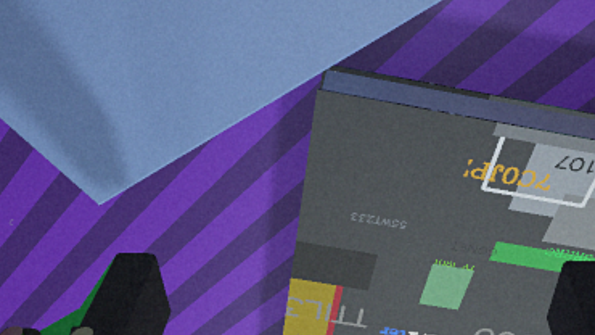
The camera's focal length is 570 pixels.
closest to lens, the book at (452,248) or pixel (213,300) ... book at (452,248)
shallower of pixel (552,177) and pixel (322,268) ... pixel (552,177)
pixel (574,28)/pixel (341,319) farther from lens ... pixel (341,319)
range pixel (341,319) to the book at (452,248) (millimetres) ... 66
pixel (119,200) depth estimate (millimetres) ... 267
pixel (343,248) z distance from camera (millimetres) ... 236
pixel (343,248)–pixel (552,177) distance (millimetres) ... 87
